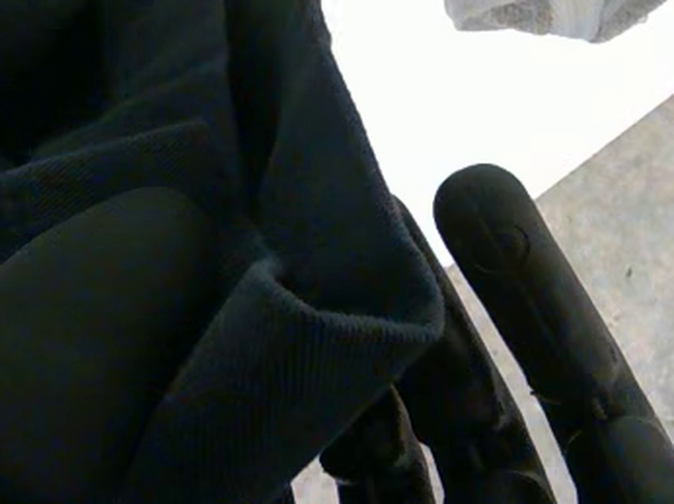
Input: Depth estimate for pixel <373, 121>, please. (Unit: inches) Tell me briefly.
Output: Depth: 17.2 in.
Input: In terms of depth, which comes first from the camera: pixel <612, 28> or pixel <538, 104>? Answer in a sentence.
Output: Pixel <612, 28> is closer to the camera.
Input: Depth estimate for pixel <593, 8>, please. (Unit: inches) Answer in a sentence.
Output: The camera is 16.0 in from pixel <593, 8>.
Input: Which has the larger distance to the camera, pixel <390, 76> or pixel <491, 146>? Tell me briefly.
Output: Looks like pixel <491, 146>.
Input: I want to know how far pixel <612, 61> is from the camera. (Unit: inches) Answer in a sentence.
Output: I'd say 21.3 in.
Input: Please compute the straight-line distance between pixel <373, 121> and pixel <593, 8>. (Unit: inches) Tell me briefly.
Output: Around 5.2 in.
